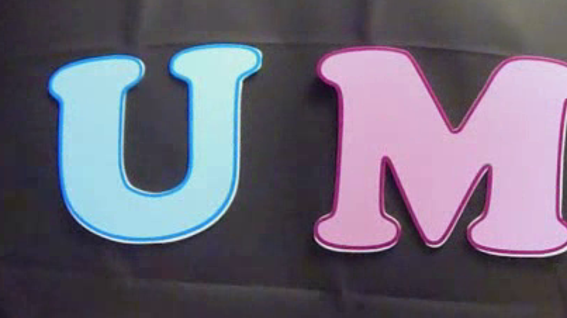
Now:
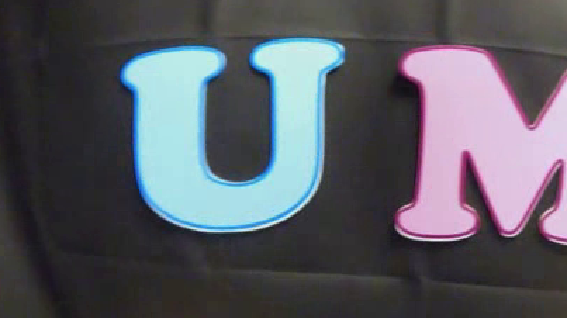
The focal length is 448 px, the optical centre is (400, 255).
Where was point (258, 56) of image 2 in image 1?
[177, 64]
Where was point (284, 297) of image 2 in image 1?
[206, 310]
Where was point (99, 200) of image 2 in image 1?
[29, 210]
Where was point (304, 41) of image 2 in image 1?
[223, 47]
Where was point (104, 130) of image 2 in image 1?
[33, 140]
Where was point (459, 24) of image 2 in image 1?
[381, 24]
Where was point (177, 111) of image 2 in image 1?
[99, 121]
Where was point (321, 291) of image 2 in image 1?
[242, 304]
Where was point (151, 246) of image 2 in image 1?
[76, 257]
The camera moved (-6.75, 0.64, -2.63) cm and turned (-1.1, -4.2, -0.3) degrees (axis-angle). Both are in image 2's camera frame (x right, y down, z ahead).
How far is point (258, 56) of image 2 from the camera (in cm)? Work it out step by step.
Match in image 1: (177, 64)
Lens distortion: too large to triangulate
Depth by eye: about 56.3 cm
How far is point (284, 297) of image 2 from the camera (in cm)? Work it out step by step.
Match in image 1: (206, 310)
Lens distortion: too large to triangulate
Depth by eye: about 68.5 cm
